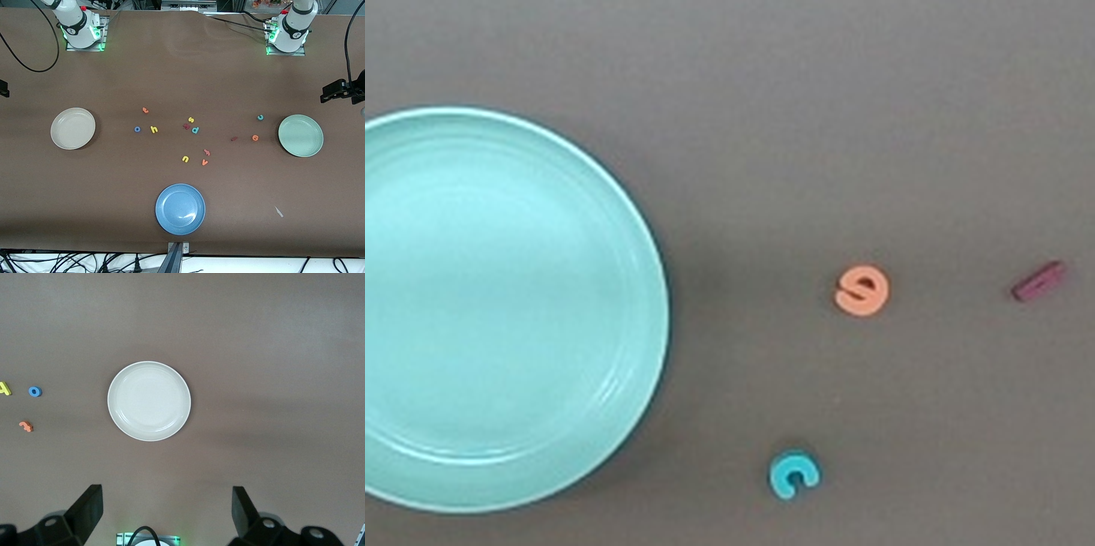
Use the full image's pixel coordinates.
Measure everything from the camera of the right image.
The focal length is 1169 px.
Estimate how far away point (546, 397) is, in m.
0.585
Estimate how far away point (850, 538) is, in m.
0.625
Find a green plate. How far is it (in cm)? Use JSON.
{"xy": [453, 313], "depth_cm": 57.1}
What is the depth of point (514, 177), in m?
0.559
